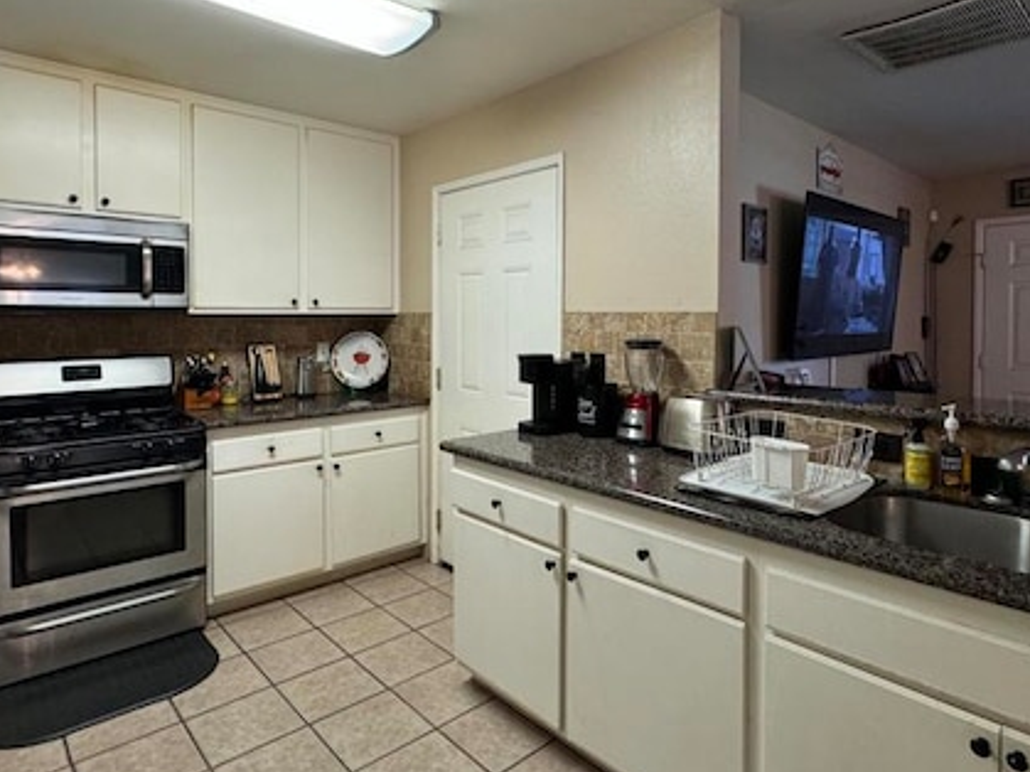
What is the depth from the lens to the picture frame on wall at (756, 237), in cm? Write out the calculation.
Edges: (754, 204), (754, 263)
Real span across the line of sight ≈ 28.2 cm
Span in the image = 263 - 204 = 59 px
Focal length ≈ 630 px
Depth = focal length · real span / span in the image = 630 · 28.2 / 59 = 301.1 cm
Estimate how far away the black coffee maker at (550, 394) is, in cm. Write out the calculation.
Edges: (546, 354), (546, 435)
Real span across the line of sight ≈ 30.3 cm
Span in the image = 435 - 354 = 81 px
Depth = focal length · real span / span in the image = 630 · 30.3 / 81 = 235.7 cm
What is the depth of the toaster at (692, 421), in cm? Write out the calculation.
Edges: (690, 394), (691, 457)
Real span across the line of sight ≈ 20.2 cm
Span in the image = √((691 - 690)² + (457 - 394)²) = 63 px
Depth = focal length · real span / span in the image = 630 · 20.2 / 63 = 202.0 cm
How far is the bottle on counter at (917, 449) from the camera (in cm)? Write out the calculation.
Edges: (917, 416), (917, 490)
Real span across the line of sight ≈ 19.3 cm
Span in the image = 490 - 416 = 74 px
Depth = focal length · real span / span in the image = 630 · 19.3 / 74 = 164.3 cm
